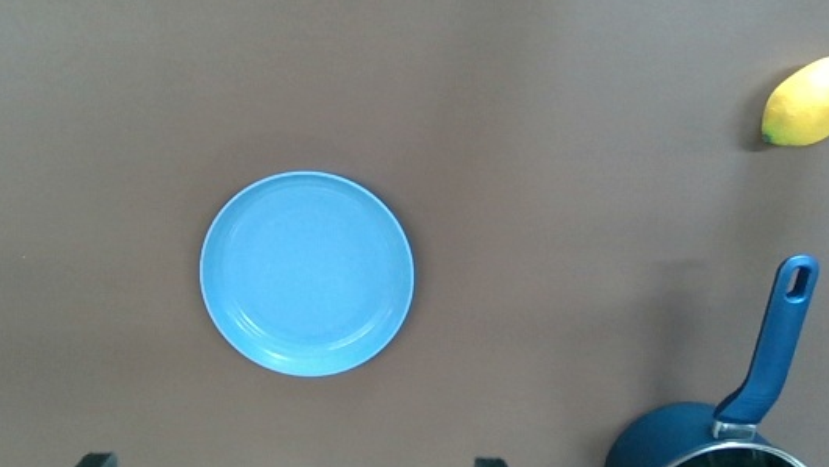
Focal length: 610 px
With the gripper opened to 8 centimeters, will the blue plate located at (308, 261) fit between the fingers? Answer in JSON. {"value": false}
Tell me how far into the scene the blue plate located at (308, 261) sits, measured from the camera. In cm, please. Answer in JSON. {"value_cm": 57.4}
